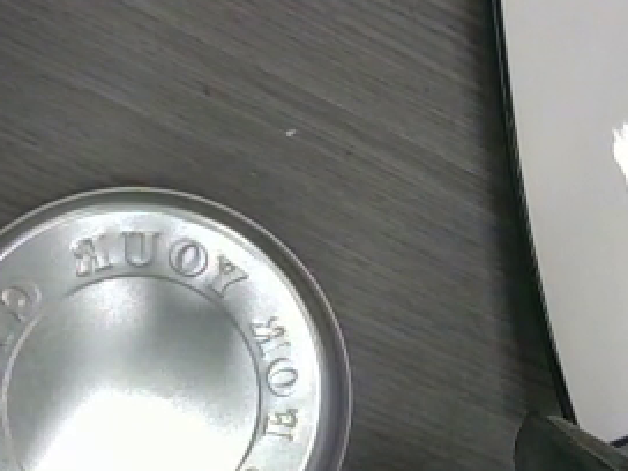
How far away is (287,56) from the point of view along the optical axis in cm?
29.9

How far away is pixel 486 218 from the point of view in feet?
1.049

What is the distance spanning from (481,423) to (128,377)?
0.413ft

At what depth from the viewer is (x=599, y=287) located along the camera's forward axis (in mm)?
315

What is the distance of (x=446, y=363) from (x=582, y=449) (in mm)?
194

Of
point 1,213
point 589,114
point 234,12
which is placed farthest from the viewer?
point 589,114

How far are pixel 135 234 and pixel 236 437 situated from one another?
7.4cm

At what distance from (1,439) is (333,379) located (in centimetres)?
10.9

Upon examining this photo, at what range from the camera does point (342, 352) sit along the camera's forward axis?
30.4cm

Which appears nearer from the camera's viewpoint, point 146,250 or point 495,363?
point 146,250

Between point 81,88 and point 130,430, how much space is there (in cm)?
10.8

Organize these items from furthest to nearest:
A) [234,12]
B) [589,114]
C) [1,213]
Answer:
[589,114], [234,12], [1,213]

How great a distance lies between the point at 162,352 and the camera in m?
0.288

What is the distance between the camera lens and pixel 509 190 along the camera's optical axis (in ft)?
1.057

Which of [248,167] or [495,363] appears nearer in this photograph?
[248,167]

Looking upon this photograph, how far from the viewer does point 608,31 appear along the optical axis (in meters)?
0.319

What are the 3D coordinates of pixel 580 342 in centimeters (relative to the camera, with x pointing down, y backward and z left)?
(3.7, -30.8, -8.9)

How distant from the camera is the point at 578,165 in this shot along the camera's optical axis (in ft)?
1.032

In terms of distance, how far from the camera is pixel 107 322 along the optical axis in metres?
0.283

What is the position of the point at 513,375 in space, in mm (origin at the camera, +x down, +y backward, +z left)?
(50, -324, -71)

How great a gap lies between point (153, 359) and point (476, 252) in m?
0.117

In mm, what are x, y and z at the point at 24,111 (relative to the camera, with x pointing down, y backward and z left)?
(-37, -276, 88)
